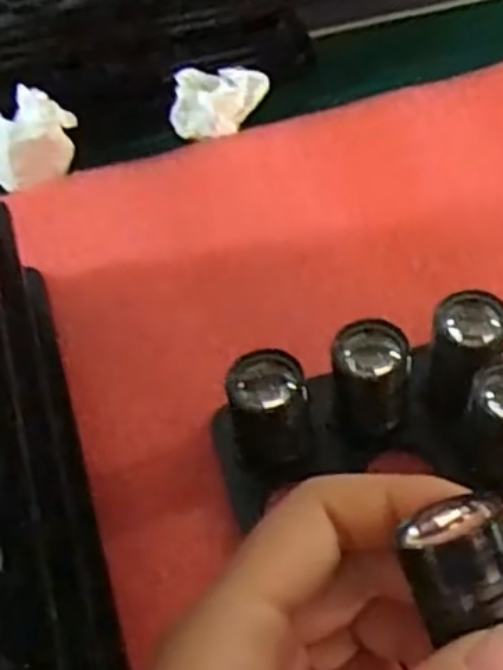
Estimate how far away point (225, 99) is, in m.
0.33
